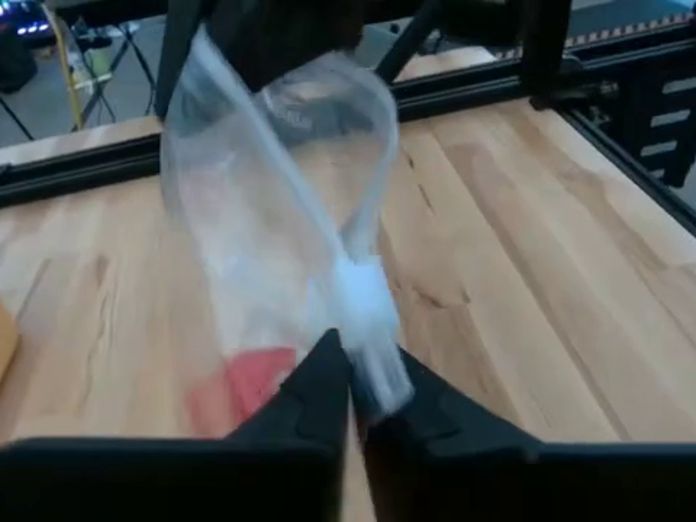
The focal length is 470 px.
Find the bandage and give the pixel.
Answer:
(251, 380)

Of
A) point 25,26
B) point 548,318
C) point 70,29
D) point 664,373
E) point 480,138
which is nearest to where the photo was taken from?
point 664,373

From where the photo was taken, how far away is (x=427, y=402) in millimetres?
68

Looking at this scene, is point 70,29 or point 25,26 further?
point 25,26

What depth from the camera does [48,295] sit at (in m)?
0.437

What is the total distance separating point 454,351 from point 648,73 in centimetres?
48.9

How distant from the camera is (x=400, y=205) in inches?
18.71

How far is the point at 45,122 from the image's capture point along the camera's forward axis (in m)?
2.923

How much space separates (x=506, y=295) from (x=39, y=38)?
15.168 feet

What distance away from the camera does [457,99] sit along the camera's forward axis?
597 millimetres

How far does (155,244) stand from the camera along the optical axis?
1.557 feet

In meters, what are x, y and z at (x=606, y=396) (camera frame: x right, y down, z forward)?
(0.161, 0.085, 0.305)

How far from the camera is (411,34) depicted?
53.0 cm

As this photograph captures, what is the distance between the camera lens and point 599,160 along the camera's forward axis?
48.9 cm

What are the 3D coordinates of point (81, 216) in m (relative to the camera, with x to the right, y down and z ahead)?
(-0.315, -0.052, 0.531)

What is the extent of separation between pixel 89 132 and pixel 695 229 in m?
0.754

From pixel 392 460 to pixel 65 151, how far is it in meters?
0.735

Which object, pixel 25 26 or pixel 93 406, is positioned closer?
pixel 93 406
